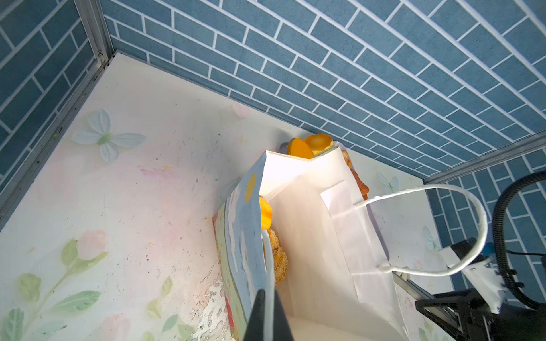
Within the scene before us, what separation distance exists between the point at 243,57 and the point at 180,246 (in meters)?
0.434

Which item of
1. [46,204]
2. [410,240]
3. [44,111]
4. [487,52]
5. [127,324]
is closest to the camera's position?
[127,324]

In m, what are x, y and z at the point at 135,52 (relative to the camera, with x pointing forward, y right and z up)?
(0.509, -0.358, 0.283)

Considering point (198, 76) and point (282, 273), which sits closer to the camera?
point (282, 273)

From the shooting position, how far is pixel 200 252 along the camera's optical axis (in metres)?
0.366

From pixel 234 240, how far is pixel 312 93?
475 millimetres

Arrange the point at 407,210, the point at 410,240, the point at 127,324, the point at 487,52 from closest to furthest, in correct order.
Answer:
the point at 127,324
the point at 487,52
the point at 410,240
the point at 407,210

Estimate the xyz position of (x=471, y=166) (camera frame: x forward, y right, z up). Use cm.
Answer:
(76.3, 75.3, 1.3)

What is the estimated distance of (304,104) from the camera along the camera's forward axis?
1.963ft

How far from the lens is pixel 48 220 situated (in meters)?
0.292

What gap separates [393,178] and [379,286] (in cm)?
67.1

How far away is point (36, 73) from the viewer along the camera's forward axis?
35.1cm

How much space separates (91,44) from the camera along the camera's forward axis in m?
0.467

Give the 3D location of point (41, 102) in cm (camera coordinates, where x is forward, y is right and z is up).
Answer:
(36.8, -45.0, 12.4)

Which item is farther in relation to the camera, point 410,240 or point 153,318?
point 410,240

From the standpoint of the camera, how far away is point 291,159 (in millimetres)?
239

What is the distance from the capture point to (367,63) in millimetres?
488

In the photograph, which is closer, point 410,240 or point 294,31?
point 294,31

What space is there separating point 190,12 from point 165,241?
1.463ft

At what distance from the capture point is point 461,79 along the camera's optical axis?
1.658 feet

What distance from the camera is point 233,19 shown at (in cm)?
43.3

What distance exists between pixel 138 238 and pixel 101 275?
69 mm

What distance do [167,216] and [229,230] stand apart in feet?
0.686
